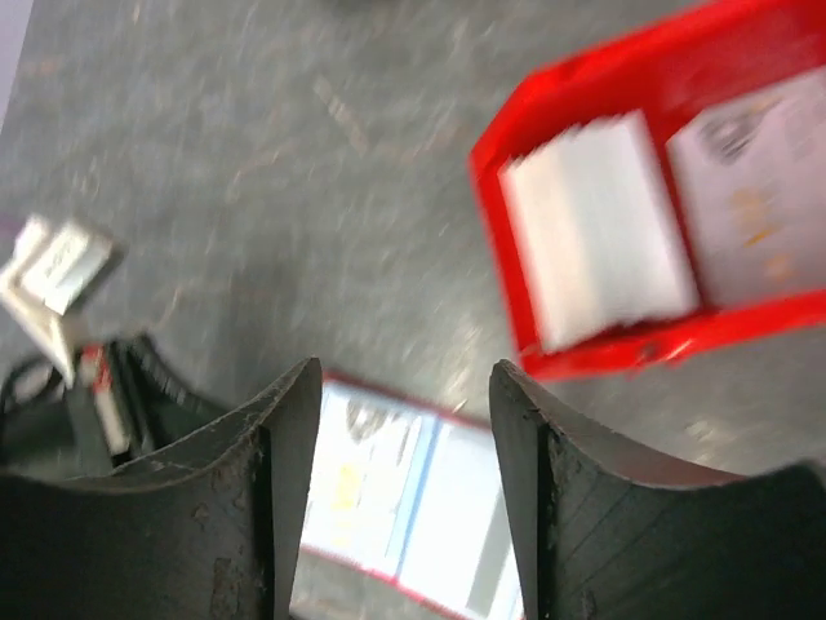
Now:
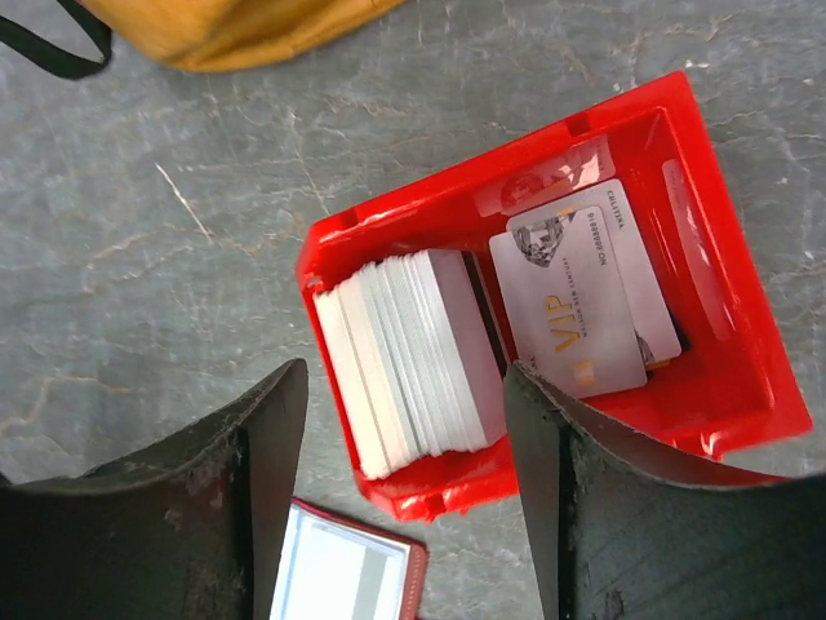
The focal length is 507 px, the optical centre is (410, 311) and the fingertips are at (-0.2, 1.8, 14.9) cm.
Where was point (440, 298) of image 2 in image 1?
[639, 169]
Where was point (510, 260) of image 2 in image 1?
[694, 156]
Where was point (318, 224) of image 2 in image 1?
[527, 80]
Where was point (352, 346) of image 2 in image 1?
[544, 215]
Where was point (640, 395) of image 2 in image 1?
out of view
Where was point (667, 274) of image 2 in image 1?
out of view
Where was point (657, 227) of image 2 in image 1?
out of view
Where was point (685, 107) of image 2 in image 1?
out of view
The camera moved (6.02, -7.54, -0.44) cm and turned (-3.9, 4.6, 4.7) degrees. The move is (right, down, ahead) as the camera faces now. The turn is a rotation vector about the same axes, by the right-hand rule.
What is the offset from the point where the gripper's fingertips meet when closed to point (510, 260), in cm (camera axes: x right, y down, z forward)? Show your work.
In image 1: (694, 156)
Lens distortion: small
Corrected for the turn = (694, 156) rotated by (3.9, -4.6, -4.7) degrees = (634, 103)
Parallax in y = 103 - 260 = -157 px
Pixels from centre = 103 - 311 = -208 px
Depth = (focal length * move down - pixels from centre * move ahead) / parallax = (507 * (-7.54) - (-208) * (-0.44)) / (-157) = (-3822.78 - 91.52) / (-157) = -3914.3 / (-157) = 24.9 cm
Right of the camera = (x - centre x) * depth / focal length = (510 - 410) * 24.9 / 507 = 4.9 cm
Down from the camera = (y - centre y) * depth / focal length = (260 - 311) * 24.9 / 507 = -2.5 cm
From the fingertips = (right, down, depth) - fingertips = (4.9, -2.5, 24.9) - (-0.2, 1.8, 14.9) = (5.1, -4.3, 10.0) cm
If I closed now, would that point be between the fingertips? no
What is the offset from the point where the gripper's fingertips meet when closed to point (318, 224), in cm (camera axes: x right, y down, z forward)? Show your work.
In image 1: (527, 80)
Lens distortion: small
Corrected for the turn = (527, 80) rotated by (3.9, -4.6, -4.7) degrees = (467, 33)
Parallax in y = 33 - 224 = -191 px
Pixels from centre = 33 - 311 = -278 px
Depth = (focal length * move down - pixels from centre * move ahead) / parallax = (507 * (-7.54) - (-278) * (-0.44)) / (-191) = (-3822.78 - 122.32) / (-191) = -3945.1 / (-191) = 20.7 cm
Right of the camera = (x - centre x) * depth / focal length = (318 - 410) * 20.7 / 507 = -3.8 cm
Down from the camera = (y - centre y) * depth / focal length = (224 - 311) * 20.7 / 507 = -3.6 cm
From the fingertips = (right, down, depth) - fingertips = (-3.8, -3.6, 20.7) - (-0.2, 1.8, 14.9) = (-3.6, -5.4, 5.8) cm
If I closed now, would that point be between the fingertips? no
